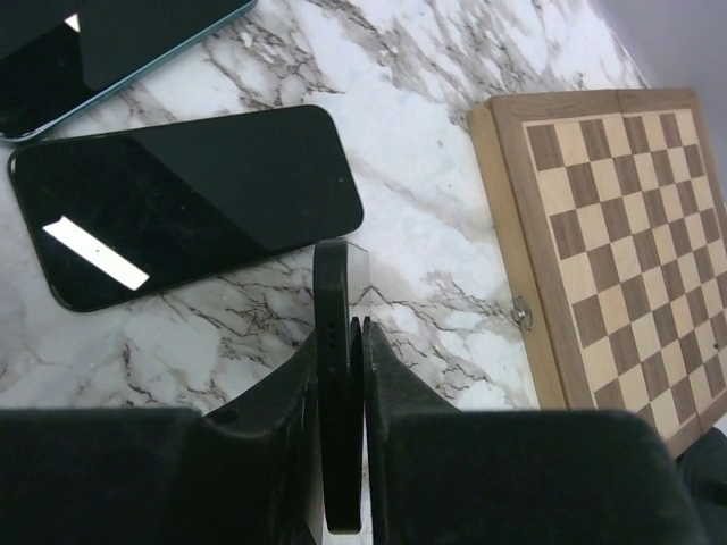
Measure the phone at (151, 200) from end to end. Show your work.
Physical size ≈ 14.6 cm
Opposite edges: (30, 236), (341, 145)
Size in pixels = sqrt((341 - 30)^2 + (236 - 145)^2) = 324 px
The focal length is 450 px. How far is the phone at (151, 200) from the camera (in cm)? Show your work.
Distance = focal length * physical size / size in pixels = 450 * 14.6 / 324 = 20.3 cm
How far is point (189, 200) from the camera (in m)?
0.20
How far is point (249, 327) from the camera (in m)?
0.21
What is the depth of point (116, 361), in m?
0.19
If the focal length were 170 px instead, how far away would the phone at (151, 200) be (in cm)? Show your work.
Distance = focal length * physical size / size in pixels = 170 * 14.6 / 324 = 7.7 cm
